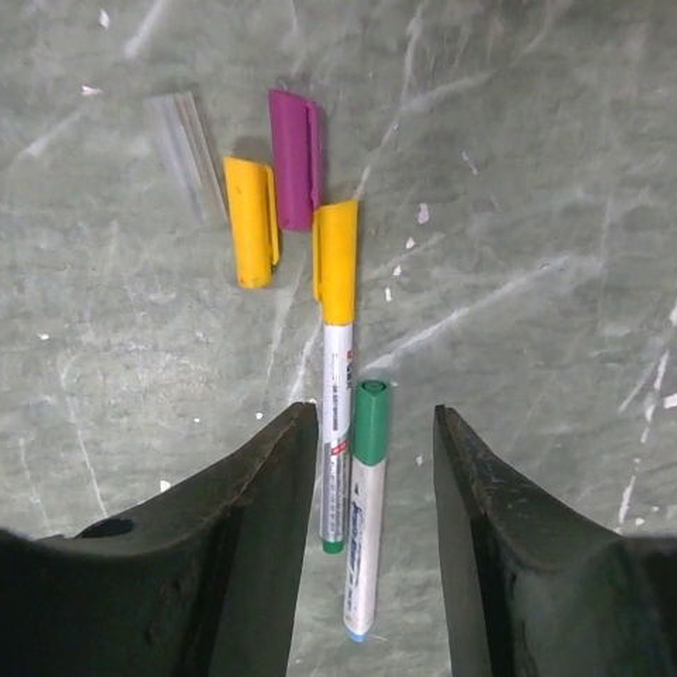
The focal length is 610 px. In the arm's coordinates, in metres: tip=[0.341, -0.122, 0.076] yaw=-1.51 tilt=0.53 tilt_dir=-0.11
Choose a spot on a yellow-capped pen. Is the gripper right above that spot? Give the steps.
Yellow-capped pen: pixel (333, 246)
Going straight down, the gripper lands at: (363, 317)
Error right in the image ≈ -0.009 m
Error up in the image ≈ 0.028 m
Image right, in the arm's axes = (cos(yaw), sin(yaw)) = (cos(-1.51), sin(-1.51)) = (0.061, -0.998)
Image up, in the arm's axes = (-sin(yaw), cos(yaw)) = (0.998, 0.061)
Move = error right × image right + error up × image up = -0.009 × (0.061, -0.998) + 0.028 × (0.998, 0.061) = (0.027, 0.011) m
Target = tip + move = (0.341, -0.122) + (0.027, 0.011) = (0.368, -0.111) m
Length of the move = √(0.027² + 0.011²) = 0.029 m
Lined up (within 0.02 m)? 0.029 ≥ 0.02, so no
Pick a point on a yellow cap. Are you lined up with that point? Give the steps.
Yellow cap: pixel (250, 177)
Going straight down, the gripper lands at: (363, 317)
Error right in the image ≈ -0.034 m
Error up in the image ≈ 0.050 m
Image right, in the arm's axes = (cos(yaw), sin(yaw)) = (cos(-1.51), sin(-1.51)) = (0.061, -0.998)
Image up, in the arm's axes = (-sin(yaw), cos(yaw)) = (0.998, 0.061)
Move = error right × image right + error up × image up = -0.034 × (0.061, -0.998) + 0.050 × (0.998, 0.061) = (0.048, 0.037) m
Target = tip + move = (0.341, -0.122) + (0.048, 0.037) = (0.389, -0.085) m
Length of the move = √(0.048² + 0.037²) = 0.061 m
Lined up (within 0.02 m)? 0.061 ≥ 0.02, so no
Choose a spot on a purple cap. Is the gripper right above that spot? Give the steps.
Purple cap: pixel (291, 109)
Going straight down, the gripper lands at: (363, 317)
Error right in the image ≈ -0.021 m
Error up in the image ≈ 0.069 m
Image right, in the arm's axes = (cos(yaw), sin(yaw)) = (cos(-1.51), sin(-1.51)) = (0.061, -0.998)
Image up, in the arm's axes = (-sin(yaw), cos(yaw)) = (0.998, 0.061)
Move = error right × image right + error up × image up = -0.021 × (0.061, -0.998) + 0.069 × (0.998, 0.061) = (0.068, 0.025) m
Target = tip + move = (0.341, -0.122) + (0.068, 0.025) = (0.409, -0.097) m
Length of the move = √(0.068² + 0.025²) = 0.072 m
Lined up (within 0.02 m)? 0.072 ≥ 0.02, so no
